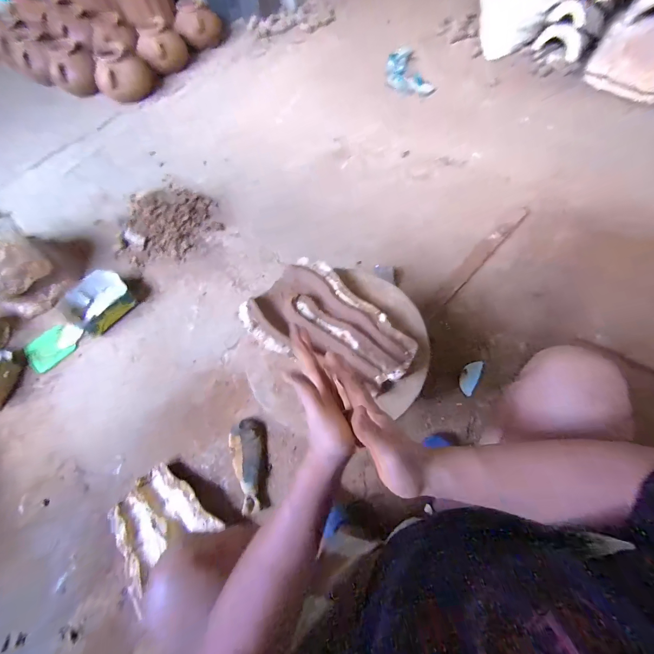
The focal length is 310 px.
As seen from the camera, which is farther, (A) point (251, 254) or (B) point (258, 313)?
(A) point (251, 254)

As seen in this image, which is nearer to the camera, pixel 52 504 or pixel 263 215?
pixel 52 504

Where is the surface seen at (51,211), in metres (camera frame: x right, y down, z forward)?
(-1.257, -0.528, 1.404)

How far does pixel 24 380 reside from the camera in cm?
97.9

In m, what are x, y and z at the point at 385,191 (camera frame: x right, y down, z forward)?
(0.296, -0.691, 1.566)

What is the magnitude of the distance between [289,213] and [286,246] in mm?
169

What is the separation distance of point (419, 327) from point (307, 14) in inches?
101.38

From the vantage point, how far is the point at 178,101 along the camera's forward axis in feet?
5.25

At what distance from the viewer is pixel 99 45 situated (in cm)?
168.2

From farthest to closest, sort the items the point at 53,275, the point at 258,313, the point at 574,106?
the point at 574,106 > the point at 53,275 > the point at 258,313

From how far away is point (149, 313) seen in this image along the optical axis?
108.0 cm

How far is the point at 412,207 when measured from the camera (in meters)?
1.55

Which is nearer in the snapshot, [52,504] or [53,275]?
[52,504]

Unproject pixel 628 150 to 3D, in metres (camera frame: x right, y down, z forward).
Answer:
(1.204, -0.704, 1.229)

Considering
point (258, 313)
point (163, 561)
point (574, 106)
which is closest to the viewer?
point (163, 561)

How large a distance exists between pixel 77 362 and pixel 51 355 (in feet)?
0.30

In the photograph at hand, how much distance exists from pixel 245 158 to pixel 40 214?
947mm

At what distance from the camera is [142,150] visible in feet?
4.95

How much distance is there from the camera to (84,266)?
1.23 meters

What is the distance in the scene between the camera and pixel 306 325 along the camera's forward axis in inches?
25.41

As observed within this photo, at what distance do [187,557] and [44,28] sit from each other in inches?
112.70

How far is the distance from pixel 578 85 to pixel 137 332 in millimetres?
2294

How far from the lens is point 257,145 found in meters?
1.49
